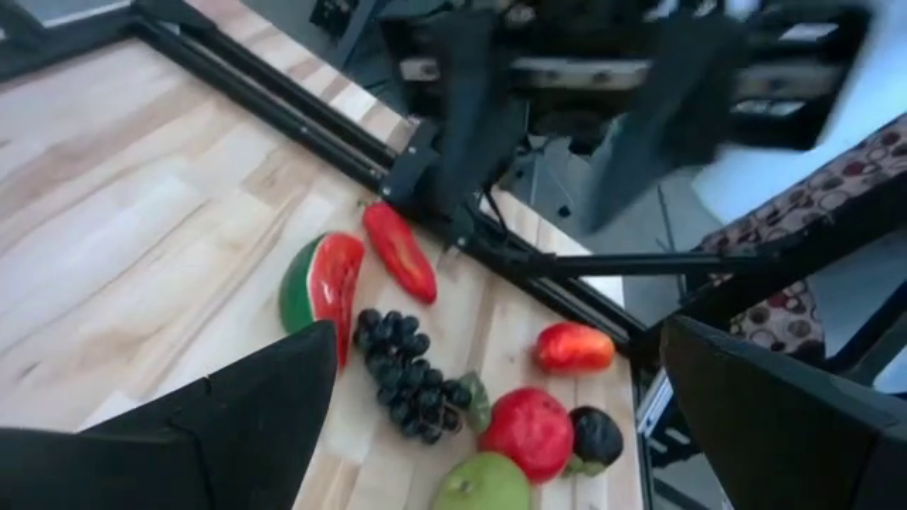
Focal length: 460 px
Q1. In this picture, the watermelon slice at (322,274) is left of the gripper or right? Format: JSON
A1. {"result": "left"}

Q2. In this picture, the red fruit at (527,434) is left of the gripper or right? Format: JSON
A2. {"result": "right"}

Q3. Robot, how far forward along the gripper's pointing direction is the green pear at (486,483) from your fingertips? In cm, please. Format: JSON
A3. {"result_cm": 16.7}

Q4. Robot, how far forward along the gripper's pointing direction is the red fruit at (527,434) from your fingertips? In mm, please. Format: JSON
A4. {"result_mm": 220}

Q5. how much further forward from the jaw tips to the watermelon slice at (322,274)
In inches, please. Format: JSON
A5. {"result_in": 10.7}

